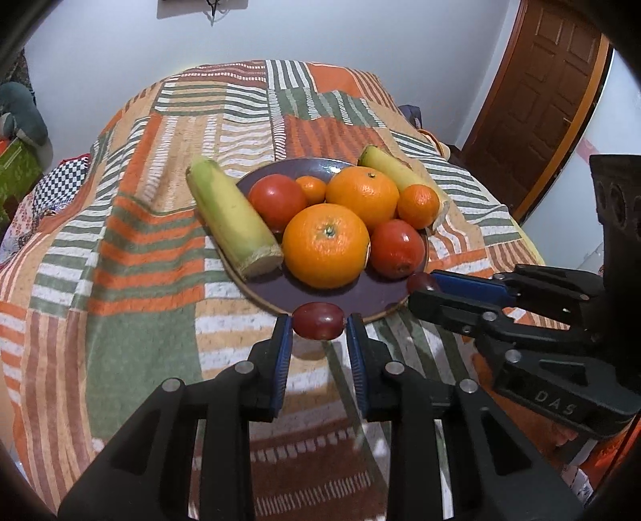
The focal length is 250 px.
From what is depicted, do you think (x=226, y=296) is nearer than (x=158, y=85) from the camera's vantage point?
Yes

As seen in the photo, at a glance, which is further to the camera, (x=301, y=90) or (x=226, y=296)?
(x=301, y=90)

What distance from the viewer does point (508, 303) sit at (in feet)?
0.36

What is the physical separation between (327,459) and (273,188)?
0.641 feet

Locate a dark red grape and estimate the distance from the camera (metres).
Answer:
(319, 327), 0.116 metres

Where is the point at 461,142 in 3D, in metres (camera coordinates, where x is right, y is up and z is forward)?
(1.272, 1.051, 1.796)

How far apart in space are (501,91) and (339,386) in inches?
89.49

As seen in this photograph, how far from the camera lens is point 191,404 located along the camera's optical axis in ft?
0.20

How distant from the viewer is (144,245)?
0.616 feet

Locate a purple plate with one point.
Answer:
(353, 295)

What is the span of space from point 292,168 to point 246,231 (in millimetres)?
126

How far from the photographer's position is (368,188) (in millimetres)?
195

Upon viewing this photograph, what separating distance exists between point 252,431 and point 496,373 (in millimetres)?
133

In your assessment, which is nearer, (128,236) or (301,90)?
(128,236)

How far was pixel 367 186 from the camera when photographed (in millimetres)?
195

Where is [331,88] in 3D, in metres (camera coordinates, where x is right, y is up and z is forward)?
(0.023, 0.362, 0.435)

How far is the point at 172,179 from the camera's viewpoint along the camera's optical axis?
0.786 ft

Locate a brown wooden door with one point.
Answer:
[541,104]

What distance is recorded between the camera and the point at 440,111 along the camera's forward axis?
1.51 metres

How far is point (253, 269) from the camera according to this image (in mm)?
162
